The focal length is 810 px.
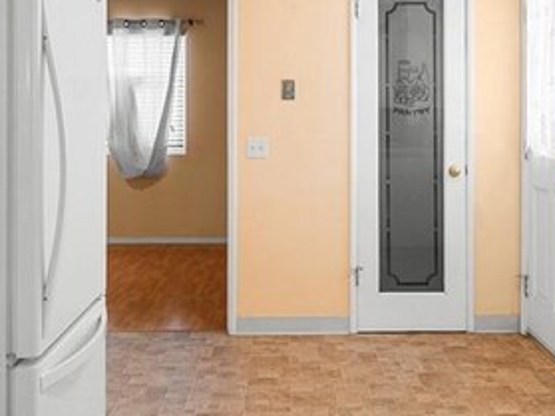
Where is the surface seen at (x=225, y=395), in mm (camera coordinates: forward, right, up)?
(3834, -236, -854)

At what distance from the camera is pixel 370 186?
189 inches

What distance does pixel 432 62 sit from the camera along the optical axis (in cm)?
475

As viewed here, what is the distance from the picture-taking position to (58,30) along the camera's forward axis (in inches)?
80.0

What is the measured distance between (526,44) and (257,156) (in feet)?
5.56

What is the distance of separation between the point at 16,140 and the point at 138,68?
612 cm

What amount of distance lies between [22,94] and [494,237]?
139 inches

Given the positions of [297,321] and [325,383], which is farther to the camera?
[297,321]

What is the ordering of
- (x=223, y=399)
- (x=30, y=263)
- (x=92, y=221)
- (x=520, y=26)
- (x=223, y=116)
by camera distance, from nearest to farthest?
(x=30, y=263) → (x=92, y=221) → (x=223, y=399) → (x=520, y=26) → (x=223, y=116)

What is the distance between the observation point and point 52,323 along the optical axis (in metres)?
2.06

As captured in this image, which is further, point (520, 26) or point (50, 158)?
point (520, 26)

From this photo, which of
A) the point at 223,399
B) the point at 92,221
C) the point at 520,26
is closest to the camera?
the point at 92,221

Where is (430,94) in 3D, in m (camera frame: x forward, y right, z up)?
(4.77, 0.91, 0.68)

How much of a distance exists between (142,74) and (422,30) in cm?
385

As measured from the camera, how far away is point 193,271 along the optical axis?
22.7 ft

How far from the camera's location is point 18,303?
1.94 m

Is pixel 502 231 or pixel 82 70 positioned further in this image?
pixel 502 231

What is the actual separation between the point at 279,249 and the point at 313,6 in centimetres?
145

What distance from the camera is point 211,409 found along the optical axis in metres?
3.65

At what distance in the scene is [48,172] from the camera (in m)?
1.97

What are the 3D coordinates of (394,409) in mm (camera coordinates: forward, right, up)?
(3620, 513, -870)

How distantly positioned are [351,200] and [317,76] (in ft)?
2.48

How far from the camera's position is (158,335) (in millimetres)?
4887
